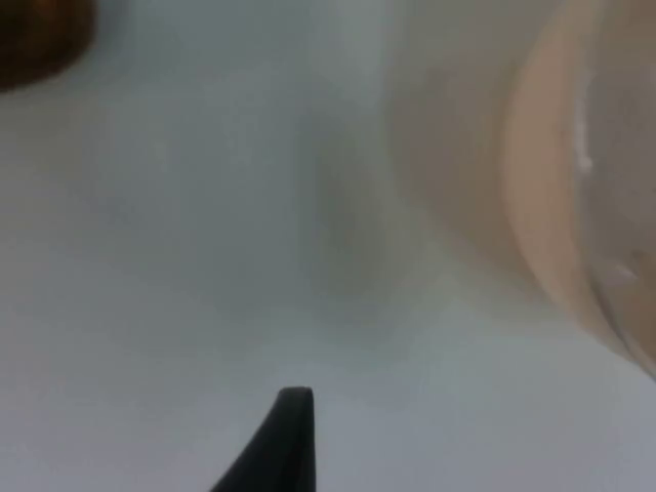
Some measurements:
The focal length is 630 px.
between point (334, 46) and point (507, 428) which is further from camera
Point (507, 428).
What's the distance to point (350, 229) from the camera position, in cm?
~21.0 cm.
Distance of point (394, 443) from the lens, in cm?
~22.0 cm.
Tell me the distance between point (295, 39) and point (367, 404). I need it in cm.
~12.3 cm.
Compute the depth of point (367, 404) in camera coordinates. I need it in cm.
~21.6 cm.
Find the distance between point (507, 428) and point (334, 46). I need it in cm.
~15.0 cm.
